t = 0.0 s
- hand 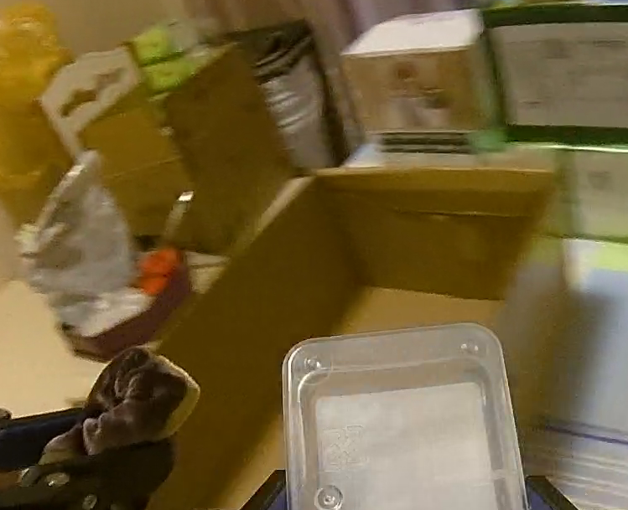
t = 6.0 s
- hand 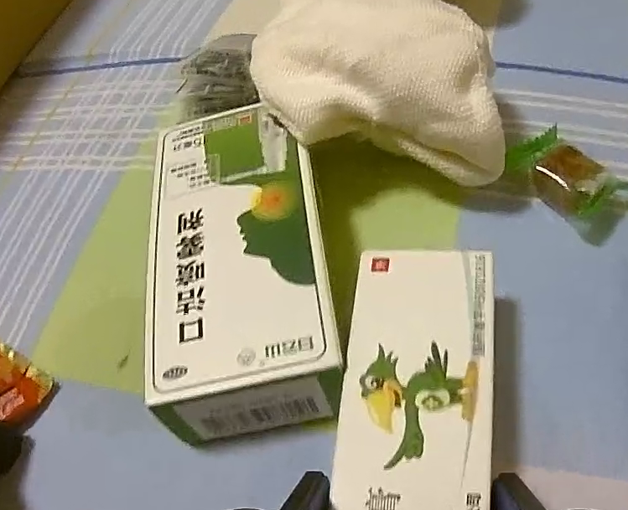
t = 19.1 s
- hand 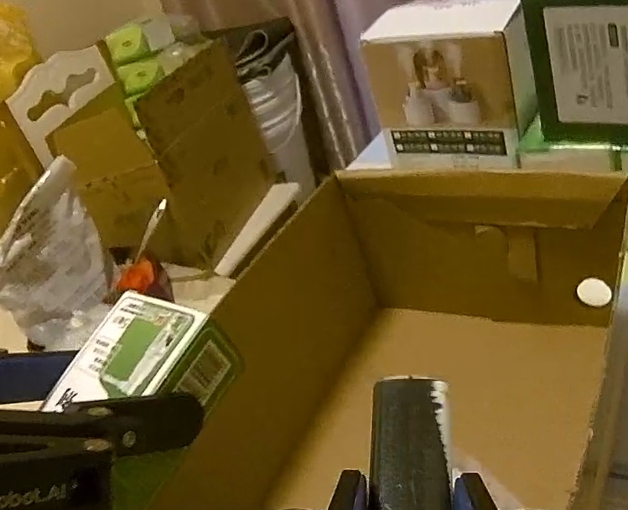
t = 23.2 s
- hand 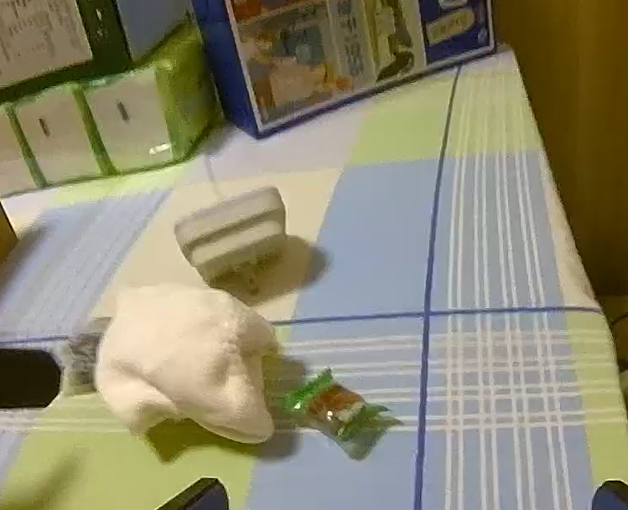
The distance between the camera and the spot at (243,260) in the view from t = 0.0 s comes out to 48 centimetres.
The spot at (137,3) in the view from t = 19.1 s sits 193 centimetres from the camera.
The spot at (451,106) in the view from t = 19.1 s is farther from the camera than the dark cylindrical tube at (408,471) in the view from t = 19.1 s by 39 centimetres.
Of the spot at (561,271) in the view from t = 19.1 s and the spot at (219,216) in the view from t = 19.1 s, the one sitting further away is the spot at (219,216) in the view from t = 19.1 s.
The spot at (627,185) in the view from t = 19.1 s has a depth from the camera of 34 centimetres.
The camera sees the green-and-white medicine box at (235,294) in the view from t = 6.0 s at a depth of 18 centimetres.
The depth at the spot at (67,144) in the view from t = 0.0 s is 145 centimetres.
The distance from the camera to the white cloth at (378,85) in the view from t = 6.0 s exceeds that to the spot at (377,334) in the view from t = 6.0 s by 4 centimetres.
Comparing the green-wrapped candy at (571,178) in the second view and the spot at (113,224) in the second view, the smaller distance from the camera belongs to the green-wrapped candy at (571,178) in the second view.
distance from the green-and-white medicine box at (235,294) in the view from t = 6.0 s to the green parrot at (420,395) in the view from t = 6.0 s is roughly 6 centimetres
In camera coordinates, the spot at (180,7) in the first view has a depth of 201 centimetres.
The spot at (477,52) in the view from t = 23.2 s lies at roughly 63 centimetres from the camera.
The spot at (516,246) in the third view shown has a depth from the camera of 41 centimetres.
